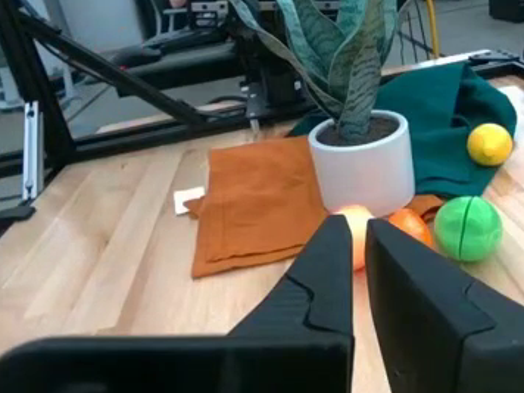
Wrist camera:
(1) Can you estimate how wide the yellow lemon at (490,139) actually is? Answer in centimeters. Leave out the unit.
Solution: 4.3
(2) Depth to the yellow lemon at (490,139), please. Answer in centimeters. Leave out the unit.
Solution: 48.5
